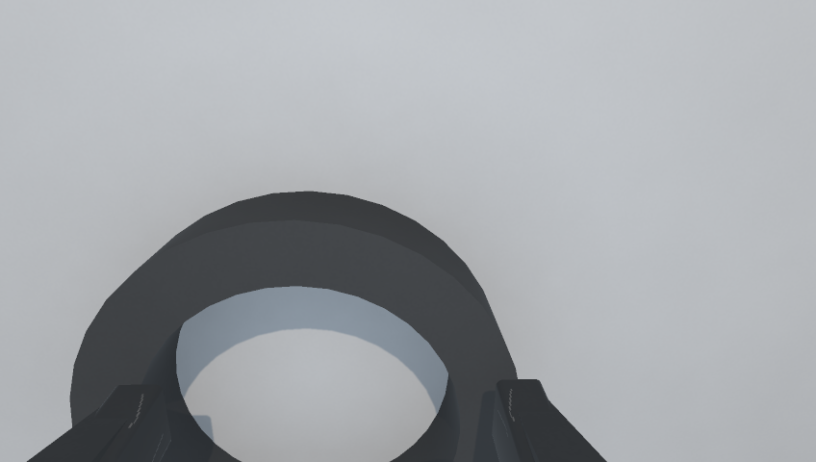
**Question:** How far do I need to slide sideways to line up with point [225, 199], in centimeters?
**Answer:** left 2.8 centimeters

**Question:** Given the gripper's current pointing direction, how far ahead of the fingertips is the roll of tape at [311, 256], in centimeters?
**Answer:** 1.0 centimeters

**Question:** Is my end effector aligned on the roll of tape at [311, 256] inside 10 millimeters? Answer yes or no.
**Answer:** no

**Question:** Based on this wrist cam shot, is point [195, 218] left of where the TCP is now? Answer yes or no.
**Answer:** yes

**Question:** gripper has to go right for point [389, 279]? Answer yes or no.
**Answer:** yes

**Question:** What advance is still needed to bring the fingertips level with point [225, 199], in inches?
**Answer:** 1.3 inches

